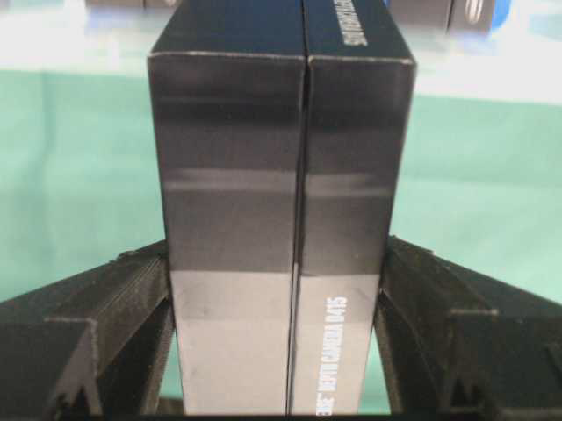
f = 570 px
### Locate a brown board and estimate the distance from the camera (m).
I don't see the brown board anywhere in the frame.

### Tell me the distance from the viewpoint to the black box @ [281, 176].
0.119 m

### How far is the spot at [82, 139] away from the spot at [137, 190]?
0.051 m

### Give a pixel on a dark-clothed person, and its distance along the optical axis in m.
This photo doesn't show any dark-clothed person.

